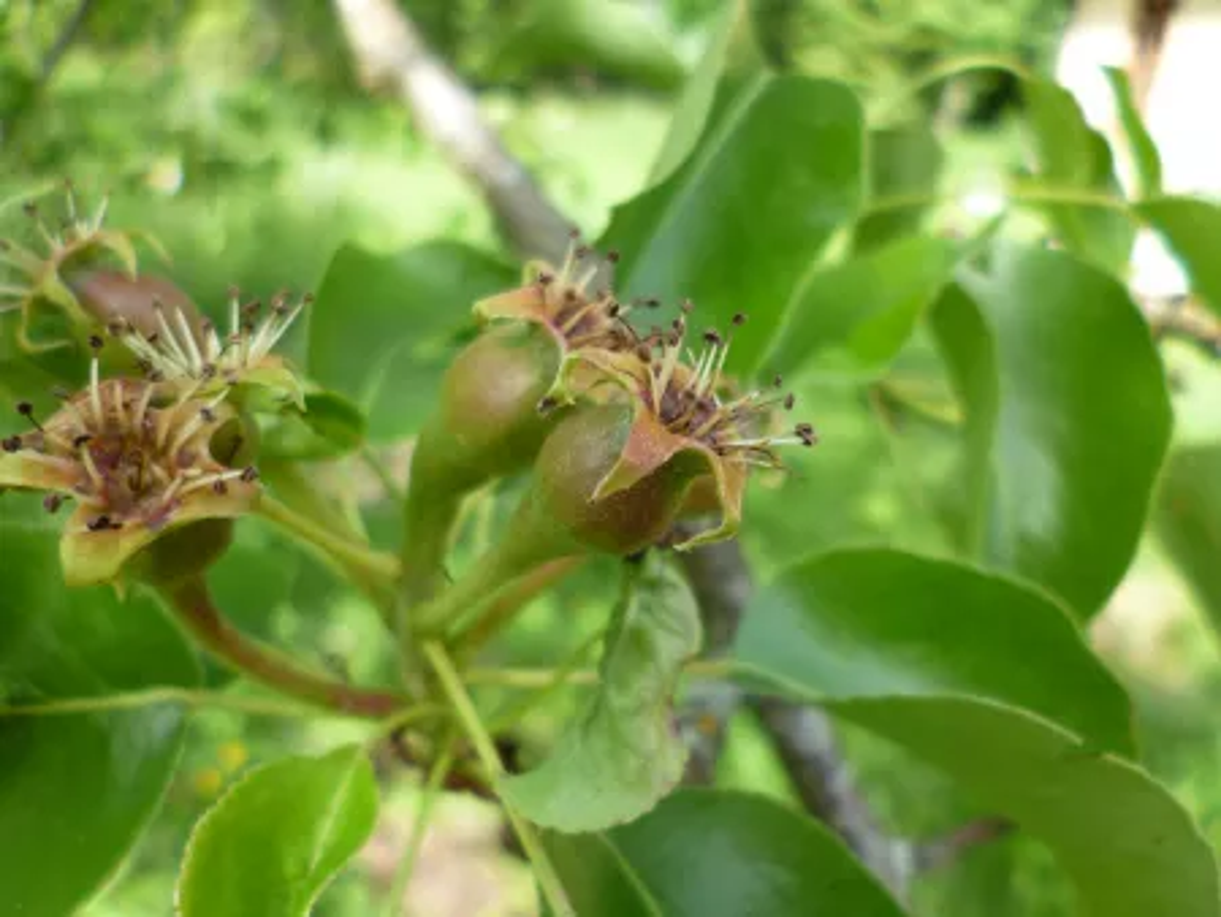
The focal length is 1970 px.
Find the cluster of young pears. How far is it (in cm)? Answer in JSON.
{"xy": [582, 435], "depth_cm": 15.3}
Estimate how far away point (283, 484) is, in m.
0.18
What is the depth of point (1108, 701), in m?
0.18
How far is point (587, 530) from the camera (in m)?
0.15
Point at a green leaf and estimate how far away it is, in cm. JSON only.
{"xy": [929, 641], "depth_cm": 18.6}
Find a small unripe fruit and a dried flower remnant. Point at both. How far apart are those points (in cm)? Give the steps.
Small unripe fruit: at (497, 400), depth ≈ 16.3 cm
Dried flower remnant: at (693, 419), depth ≈ 15.5 cm
Difference in the image plane ≈ 1.6 cm
Depth difference = 16.3 − 15.5 = 0.8 cm
Distance = √(difference in the image plane² + depth difference²) = √(1.6² + 0.8²) = 1.8 cm
